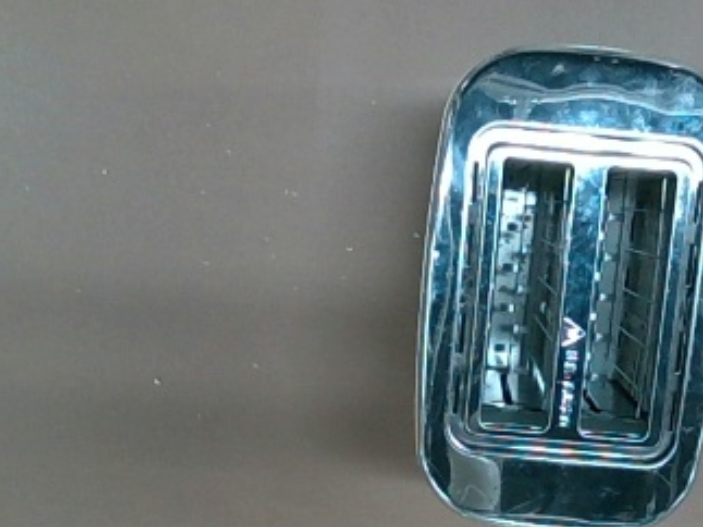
**Between the spot at <449, 127> and the spot at <90, 201>, which is at greater depth?**
the spot at <90, 201>

**How far is the spot at <699, 133> away from the spot at <414, 83>? Give it in inches. Round it.**
roughly 10 inches

**Along the viewing direction, how far away is the spot at <699, 133>? Give it in inches. Round it.**
roughly 16 inches

**how far away is the spot at <680, 229> from the camera in this shot
Give it in inches. Round it.**
roughly 16 inches

